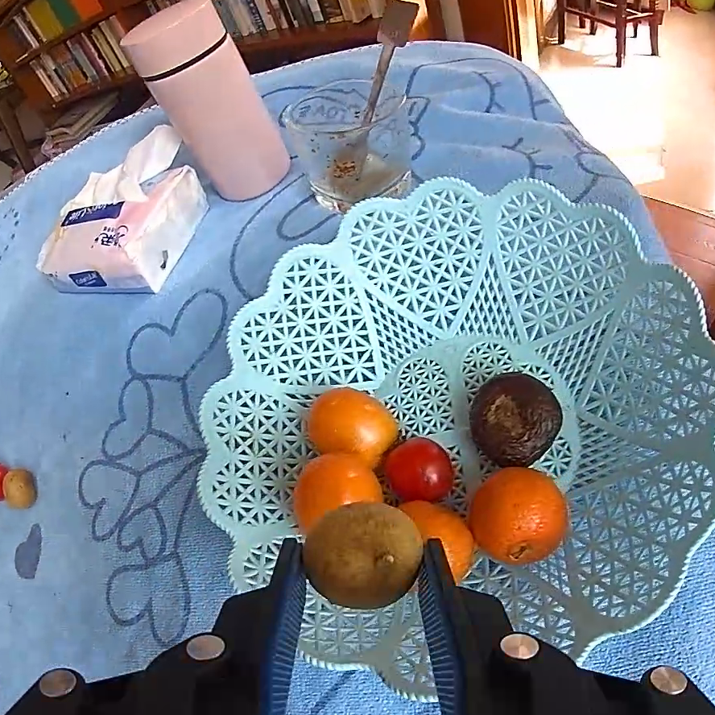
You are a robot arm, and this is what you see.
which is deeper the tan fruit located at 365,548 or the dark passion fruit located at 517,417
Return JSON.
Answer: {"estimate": "dark passion fruit"}
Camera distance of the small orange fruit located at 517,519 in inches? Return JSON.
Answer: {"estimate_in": 7}
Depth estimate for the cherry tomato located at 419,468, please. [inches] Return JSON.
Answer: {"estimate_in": 8}
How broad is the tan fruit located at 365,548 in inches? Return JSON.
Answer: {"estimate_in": 1}
